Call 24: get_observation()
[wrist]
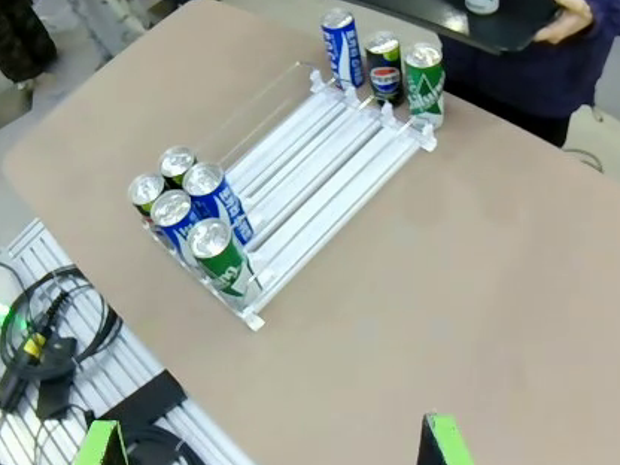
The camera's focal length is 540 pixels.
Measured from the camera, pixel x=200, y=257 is 0.586 m away.
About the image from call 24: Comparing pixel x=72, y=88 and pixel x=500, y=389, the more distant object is pixel x=72, y=88.
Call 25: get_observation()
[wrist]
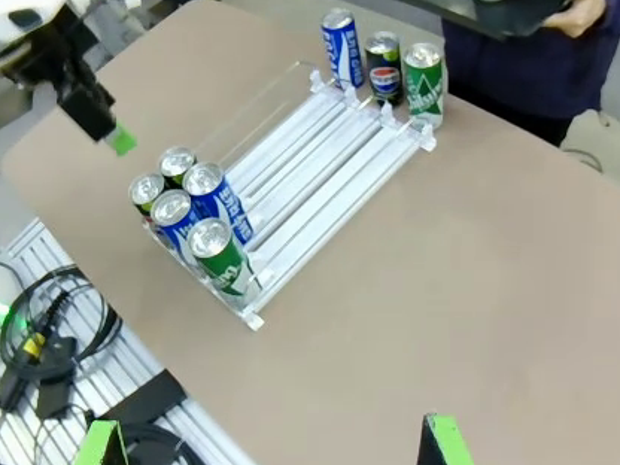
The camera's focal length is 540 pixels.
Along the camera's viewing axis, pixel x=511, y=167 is 0.735 m out.
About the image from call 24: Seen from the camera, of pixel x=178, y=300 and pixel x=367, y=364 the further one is pixel x=178, y=300.
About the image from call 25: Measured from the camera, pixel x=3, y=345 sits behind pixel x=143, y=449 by 0.127 m.
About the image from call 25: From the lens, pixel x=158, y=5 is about 2.903 m away.
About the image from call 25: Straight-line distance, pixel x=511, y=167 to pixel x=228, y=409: 0.505 m.
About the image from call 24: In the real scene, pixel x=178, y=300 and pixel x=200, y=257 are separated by 0.171 m, point to point.
